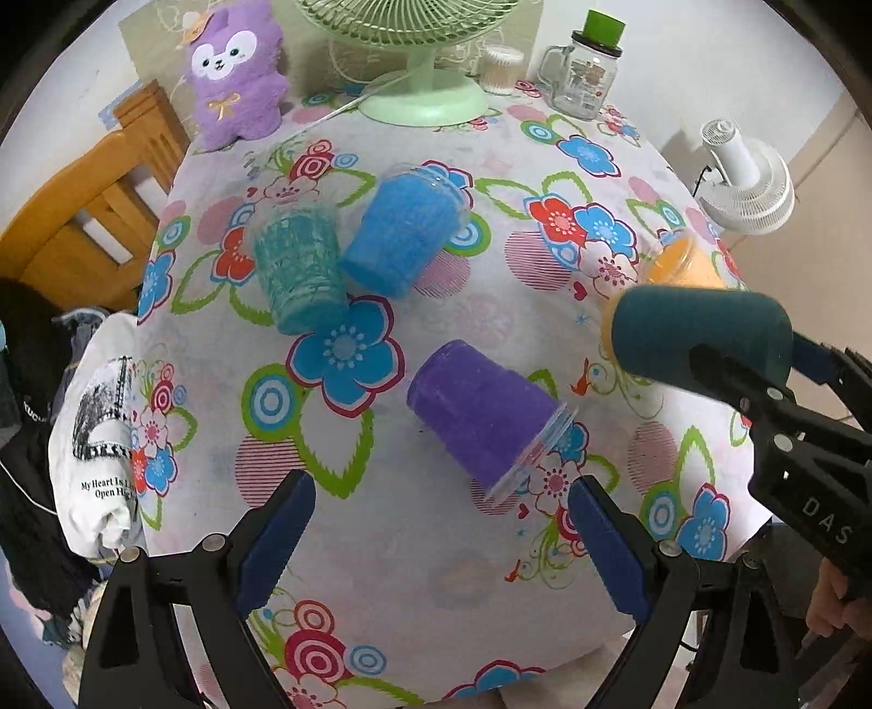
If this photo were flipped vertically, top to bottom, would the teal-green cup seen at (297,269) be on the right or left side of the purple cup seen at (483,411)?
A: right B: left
B
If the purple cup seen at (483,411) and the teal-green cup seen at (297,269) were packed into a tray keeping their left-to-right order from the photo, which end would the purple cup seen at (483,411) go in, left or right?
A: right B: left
A
